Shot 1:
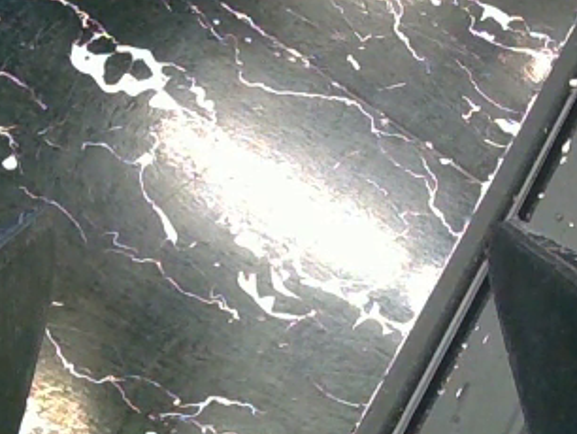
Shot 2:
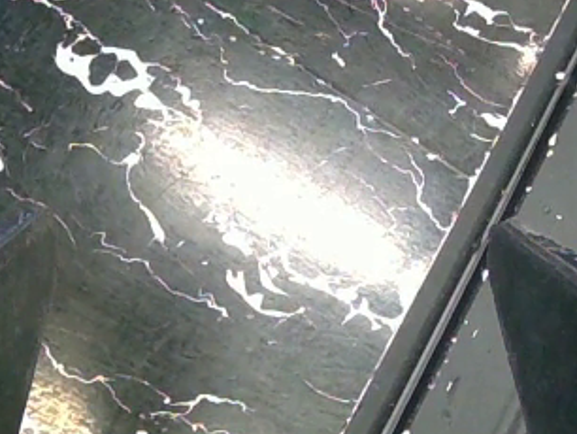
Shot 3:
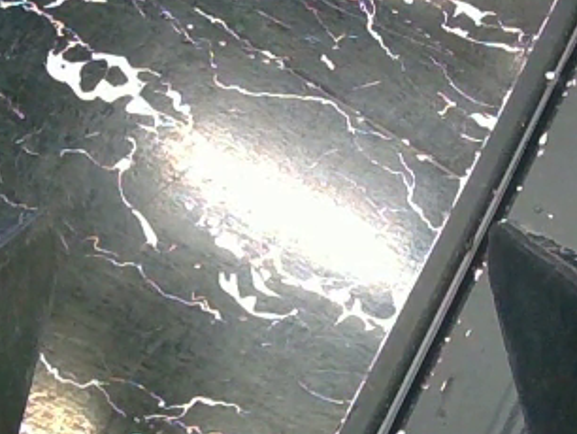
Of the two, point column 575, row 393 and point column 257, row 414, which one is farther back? Point column 257, row 414.
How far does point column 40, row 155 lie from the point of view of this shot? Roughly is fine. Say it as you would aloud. Three hundred twenty-five millimetres.
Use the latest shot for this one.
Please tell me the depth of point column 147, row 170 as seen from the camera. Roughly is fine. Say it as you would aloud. Three hundred thirty-six millimetres.
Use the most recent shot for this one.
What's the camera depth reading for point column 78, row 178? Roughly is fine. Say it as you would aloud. Three hundred twenty-nine millimetres.
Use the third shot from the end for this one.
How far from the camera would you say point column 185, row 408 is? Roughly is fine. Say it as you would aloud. Three hundred thirty-four millimetres.
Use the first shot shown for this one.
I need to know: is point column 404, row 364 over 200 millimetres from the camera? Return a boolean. True
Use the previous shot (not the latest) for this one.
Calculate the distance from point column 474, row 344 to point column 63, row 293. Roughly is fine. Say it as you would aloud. One hundred ninety-five millimetres.
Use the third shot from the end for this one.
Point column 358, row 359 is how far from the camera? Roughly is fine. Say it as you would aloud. Three hundred fifty-two millimetres.
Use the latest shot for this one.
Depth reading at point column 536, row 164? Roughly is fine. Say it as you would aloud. Three hundred seventy-seven millimetres.
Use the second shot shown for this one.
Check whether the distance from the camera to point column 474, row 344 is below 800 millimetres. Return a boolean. True
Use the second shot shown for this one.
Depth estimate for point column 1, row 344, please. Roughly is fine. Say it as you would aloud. One hundred twenty millimetres.
